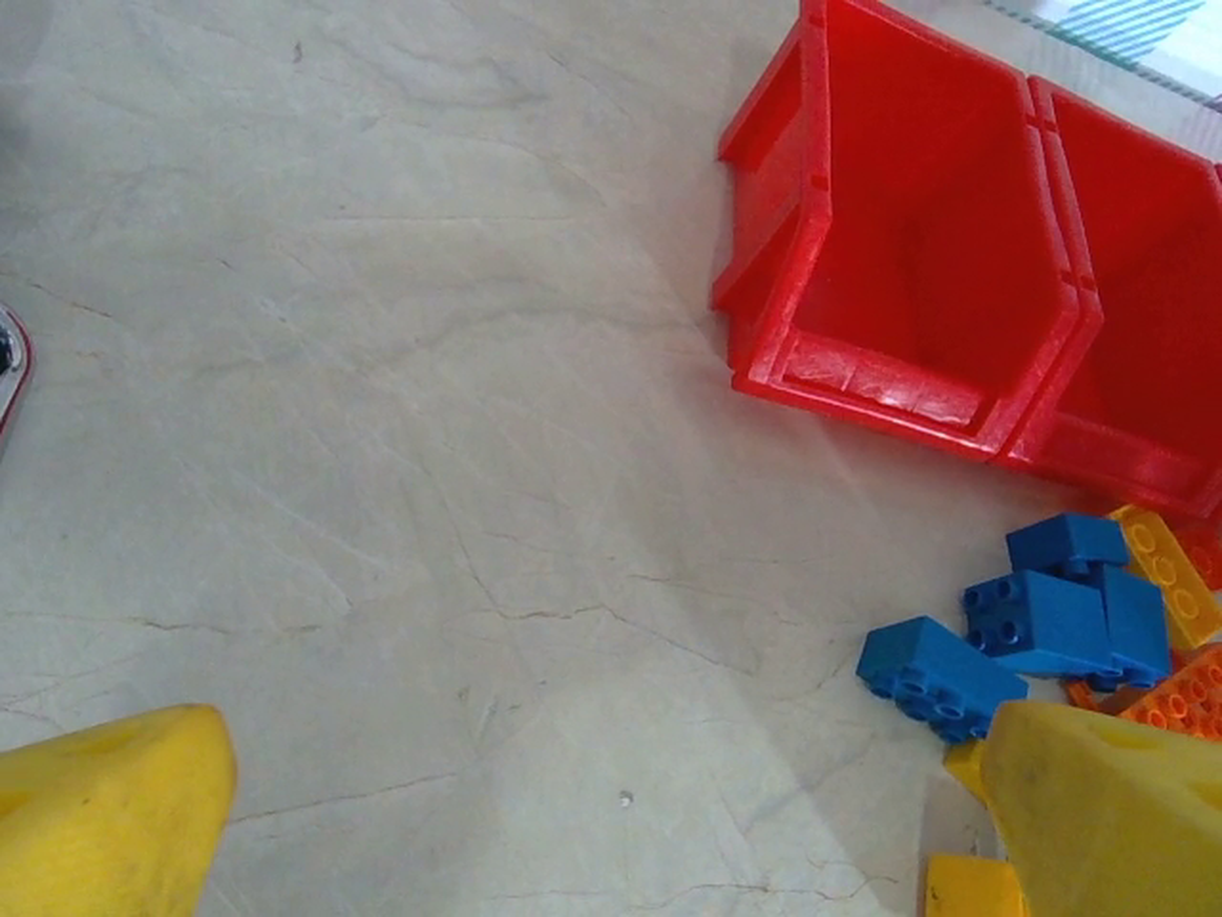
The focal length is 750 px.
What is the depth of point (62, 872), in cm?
6.5
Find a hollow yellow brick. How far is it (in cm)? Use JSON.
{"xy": [965, 887], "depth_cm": 23.8}
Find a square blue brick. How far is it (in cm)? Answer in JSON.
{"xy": [913, 663], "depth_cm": 25.4}
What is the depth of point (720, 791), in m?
0.245
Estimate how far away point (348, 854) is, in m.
0.202
